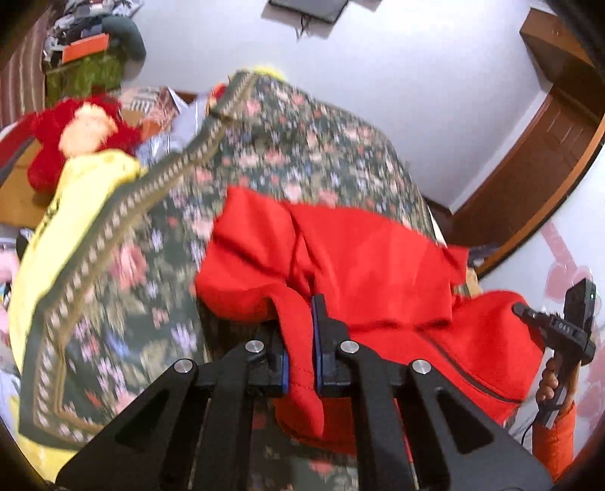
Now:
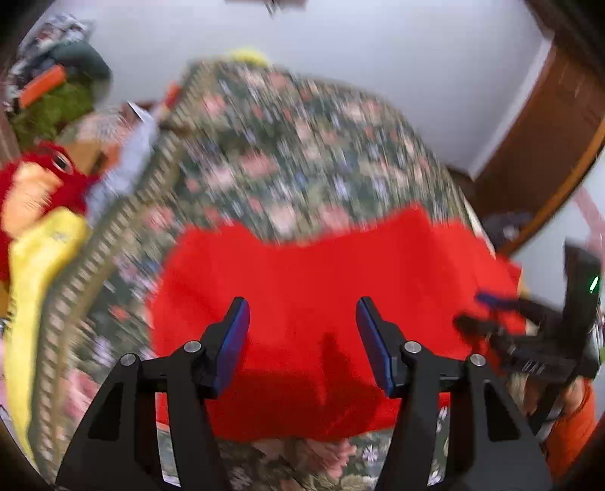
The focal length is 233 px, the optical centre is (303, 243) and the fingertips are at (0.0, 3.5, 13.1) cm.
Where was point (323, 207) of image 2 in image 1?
[321, 189]
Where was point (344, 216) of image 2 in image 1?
[334, 196]
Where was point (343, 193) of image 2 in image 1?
[336, 183]
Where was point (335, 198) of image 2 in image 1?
[330, 185]
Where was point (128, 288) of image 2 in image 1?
[179, 210]
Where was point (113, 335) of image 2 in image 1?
[166, 231]
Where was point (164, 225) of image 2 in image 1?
[204, 180]
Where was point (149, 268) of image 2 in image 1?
[194, 202]
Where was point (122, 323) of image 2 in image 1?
[174, 227]
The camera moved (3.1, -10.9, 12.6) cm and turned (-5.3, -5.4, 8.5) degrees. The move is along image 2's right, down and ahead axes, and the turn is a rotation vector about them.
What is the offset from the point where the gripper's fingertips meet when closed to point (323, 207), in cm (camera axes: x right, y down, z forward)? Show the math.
In image 1: (321, 189)
Lens distortion: small
Corrected for the turn = (321, 189) rotated by (5.3, 5.4, -8.5) degrees = (334, 161)
Disparity in y = 161 - 207 = -46 px
Pixels from centre = 161 - 243 = -82 px
Depth = (focal length * move down - pixels from centre * move ahead) / disparity = (233 * (-10.9) - (-82) * 12.6) / (-46) = (-2539.7 - (-1033.2)) / (-46) = -1506.5 / (-46) = 32.8 cm
Right of the camera: about 2.9 cm
Down from the camera: about -5.2 cm
From the fingertips = (right, down, depth) - fingertips = (2.9, -5.2, 32.8) - (0.0, 3.5, 13.1) = (2.9, -8.7, 19.7) cm
Between the fingers? no
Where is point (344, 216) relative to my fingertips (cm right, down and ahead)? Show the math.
In image 1: (334, 196)
Lens distortion: small
Corrected for the turn = (334, 196) rotated by (5.3, 5.4, -8.5) degrees = (348, 166)
Disparity in y = 166 - 216 = -50 px
Pixels from centre = 166 - 243 = -77 px
Depth = (focal length * move down - pixels from centre * move ahead) / disparity = (233 * (-10.9) - (-77) * 12.6) / (-50) = (-2539.7 - (-970.2)) / (-50) = -1569.5 / (-50) = 31.4 cm
Right of the camera = (x - centre x) * depth / focal length = (344 - 303) * 31.4 / 233 = 5.5 cm
Down from the camera = (y - centre y) * depth / focal length = (216 - 243) * 31.4 / 233 = -3.6 cm
From the fingertips = (right, down, depth) - fingertips = (5.5, -3.6, 31.4) - (0.0, 3.5, 13.1) = (5.5, -7.1, 18.3) cm
Between the fingers? no
